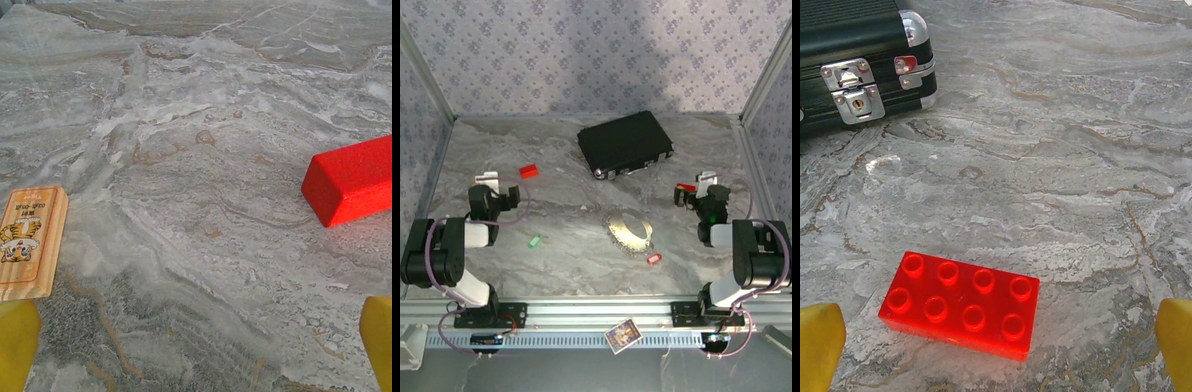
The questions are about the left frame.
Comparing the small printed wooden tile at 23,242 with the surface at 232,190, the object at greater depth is the surface at 232,190.
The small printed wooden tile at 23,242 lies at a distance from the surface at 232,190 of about 12 cm.
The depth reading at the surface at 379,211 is 17 cm.
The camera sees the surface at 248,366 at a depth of 14 cm.
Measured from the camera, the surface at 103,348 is 14 cm away.
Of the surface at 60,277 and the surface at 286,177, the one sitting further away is the surface at 286,177.
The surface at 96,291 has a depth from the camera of 16 cm.
